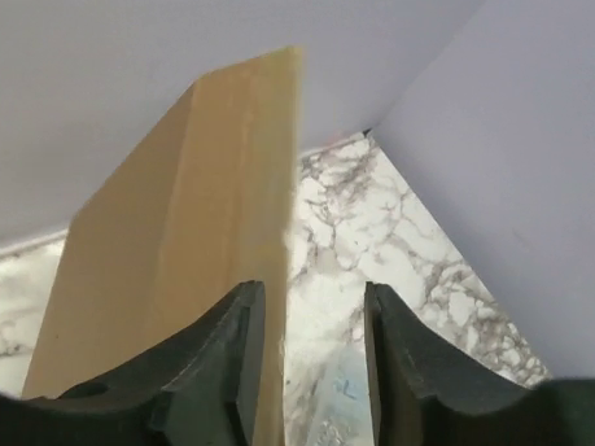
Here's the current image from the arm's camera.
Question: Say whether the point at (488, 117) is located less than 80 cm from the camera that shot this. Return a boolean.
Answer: true

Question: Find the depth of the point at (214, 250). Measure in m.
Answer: 0.205 m

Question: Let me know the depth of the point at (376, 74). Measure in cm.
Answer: 60.8 cm

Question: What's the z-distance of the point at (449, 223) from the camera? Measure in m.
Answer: 0.727 m

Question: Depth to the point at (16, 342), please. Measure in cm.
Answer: 40.3 cm

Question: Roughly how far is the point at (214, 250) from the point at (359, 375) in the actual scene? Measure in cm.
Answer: 36.0 cm

